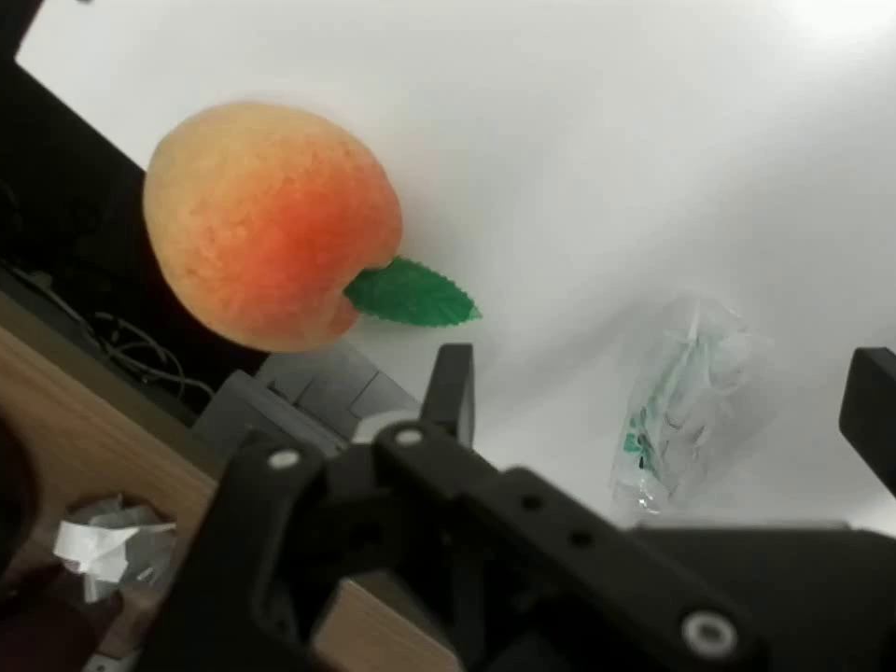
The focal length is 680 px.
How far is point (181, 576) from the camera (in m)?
0.083
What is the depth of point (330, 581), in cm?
11.0
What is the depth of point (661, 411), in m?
0.278
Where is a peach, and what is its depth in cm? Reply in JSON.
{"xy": [272, 224], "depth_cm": 22.0}
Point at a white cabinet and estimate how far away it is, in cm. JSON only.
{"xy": [566, 159], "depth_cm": 24.8}
